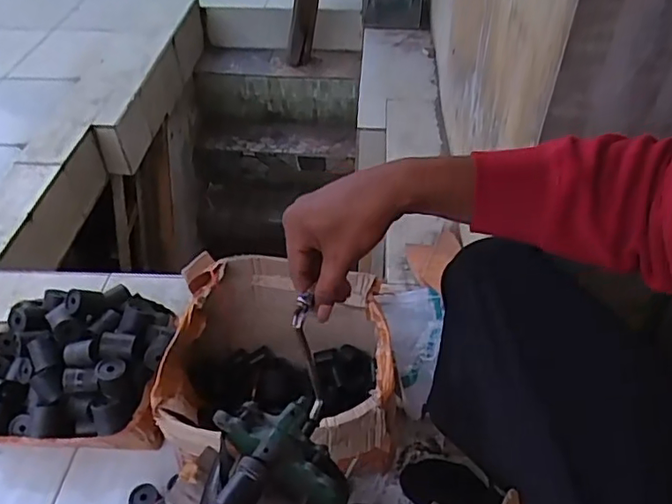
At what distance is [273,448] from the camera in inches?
19.35

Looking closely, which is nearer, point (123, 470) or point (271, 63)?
point (123, 470)

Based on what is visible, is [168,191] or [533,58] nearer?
[533,58]

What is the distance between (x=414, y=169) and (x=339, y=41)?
221.8 cm

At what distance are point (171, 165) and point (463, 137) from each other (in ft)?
4.341

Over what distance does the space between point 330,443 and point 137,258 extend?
4.897ft

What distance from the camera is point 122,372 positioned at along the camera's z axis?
2.976ft

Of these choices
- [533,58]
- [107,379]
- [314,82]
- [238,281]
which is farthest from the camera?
[314,82]

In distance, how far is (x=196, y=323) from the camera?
0.932 metres

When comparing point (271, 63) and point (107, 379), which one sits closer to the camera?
point (107, 379)

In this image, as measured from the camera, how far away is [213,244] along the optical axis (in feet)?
7.954

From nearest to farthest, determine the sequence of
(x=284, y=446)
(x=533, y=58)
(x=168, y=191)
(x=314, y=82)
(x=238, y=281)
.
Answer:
(x=284, y=446), (x=533, y=58), (x=238, y=281), (x=168, y=191), (x=314, y=82)

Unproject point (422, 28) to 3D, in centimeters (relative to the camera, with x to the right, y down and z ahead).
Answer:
(33.1, -84.3, 215.5)

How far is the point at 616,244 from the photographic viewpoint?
0.468 m

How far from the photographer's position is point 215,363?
1030mm

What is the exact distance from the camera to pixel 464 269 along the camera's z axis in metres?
0.635

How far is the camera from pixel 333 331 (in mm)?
1015

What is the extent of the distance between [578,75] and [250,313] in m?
0.689

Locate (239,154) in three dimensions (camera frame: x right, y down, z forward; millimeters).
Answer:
(-412, -414, 2451)

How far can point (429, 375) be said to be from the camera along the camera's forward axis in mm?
926

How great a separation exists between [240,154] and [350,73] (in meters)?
0.599

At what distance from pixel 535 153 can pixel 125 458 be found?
895mm

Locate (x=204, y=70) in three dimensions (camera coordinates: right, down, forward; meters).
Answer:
(-0.553, -0.763, 2.428)
